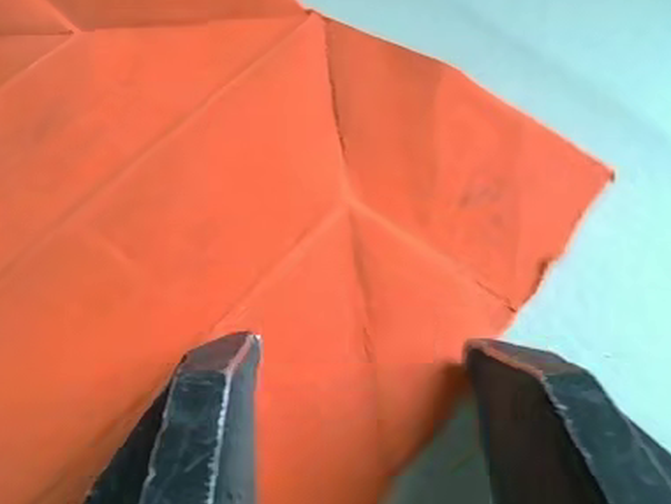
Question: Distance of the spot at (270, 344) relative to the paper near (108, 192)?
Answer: 0.043 meters

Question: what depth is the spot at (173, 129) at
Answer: 0.133 meters

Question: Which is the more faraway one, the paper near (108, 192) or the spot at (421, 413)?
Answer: the paper near (108, 192)

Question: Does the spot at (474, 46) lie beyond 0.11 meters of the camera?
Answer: yes

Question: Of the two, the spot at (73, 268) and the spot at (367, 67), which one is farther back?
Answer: the spot at (367, 67)

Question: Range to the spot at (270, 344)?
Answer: 0.108 meters

